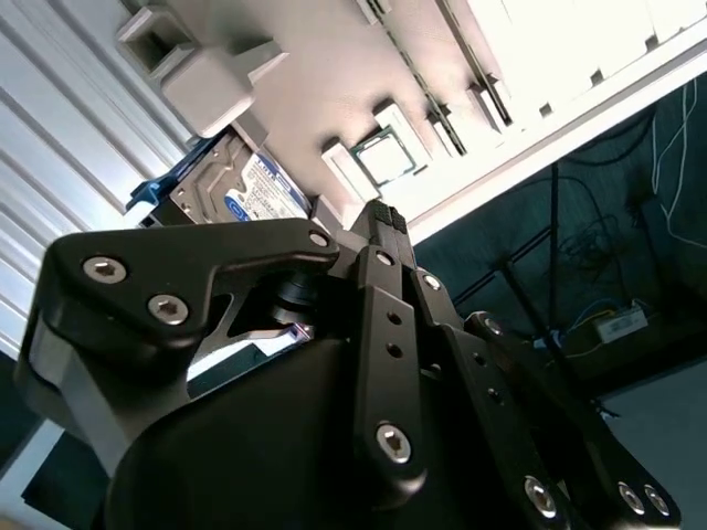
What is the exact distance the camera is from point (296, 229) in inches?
4.46

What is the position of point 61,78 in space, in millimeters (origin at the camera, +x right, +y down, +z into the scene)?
(-207, -131, 307)

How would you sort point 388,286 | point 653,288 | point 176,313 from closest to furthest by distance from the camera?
point 176,313 < point 388,286 < point 653,288

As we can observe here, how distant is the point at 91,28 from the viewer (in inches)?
11.50

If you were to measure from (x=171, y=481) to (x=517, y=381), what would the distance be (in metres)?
0.08

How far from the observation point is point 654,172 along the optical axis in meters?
1.23

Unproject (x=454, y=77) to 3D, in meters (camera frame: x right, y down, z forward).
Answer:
(0.073, -0.131, 0.308)

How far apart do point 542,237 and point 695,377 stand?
938 mm

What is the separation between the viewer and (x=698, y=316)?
1.52 meters

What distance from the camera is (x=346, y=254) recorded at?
0.414 ft

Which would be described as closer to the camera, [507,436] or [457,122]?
[507,436]

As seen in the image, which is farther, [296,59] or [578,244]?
[578,244]

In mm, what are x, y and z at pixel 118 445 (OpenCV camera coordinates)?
(-35, 27, 65)

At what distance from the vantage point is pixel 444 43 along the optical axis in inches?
11.68

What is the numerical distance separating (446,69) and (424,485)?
0.30 metres

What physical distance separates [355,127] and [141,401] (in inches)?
11.18

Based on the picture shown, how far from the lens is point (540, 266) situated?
1.35m

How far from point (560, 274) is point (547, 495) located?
146.2cm

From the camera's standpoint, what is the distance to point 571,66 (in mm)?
312

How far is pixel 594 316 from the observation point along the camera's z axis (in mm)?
1482

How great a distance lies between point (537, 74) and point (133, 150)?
12.13 inches

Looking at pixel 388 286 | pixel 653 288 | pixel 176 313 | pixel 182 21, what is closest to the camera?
pixel 176 313

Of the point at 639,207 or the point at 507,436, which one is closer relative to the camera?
the point at 507,436
